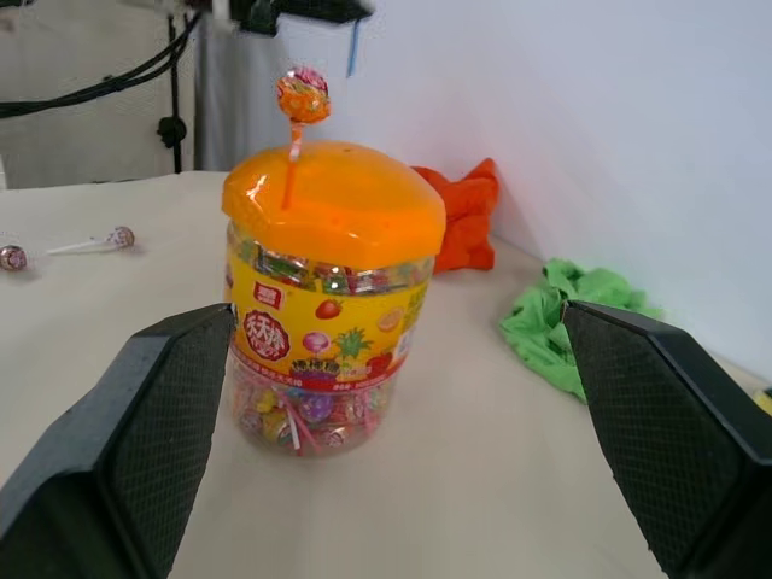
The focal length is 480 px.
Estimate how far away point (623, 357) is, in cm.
7.8
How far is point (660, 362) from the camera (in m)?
0.069
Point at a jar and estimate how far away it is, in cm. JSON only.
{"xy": [328, 272], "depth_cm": 27.9}
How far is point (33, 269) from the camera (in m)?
0.483
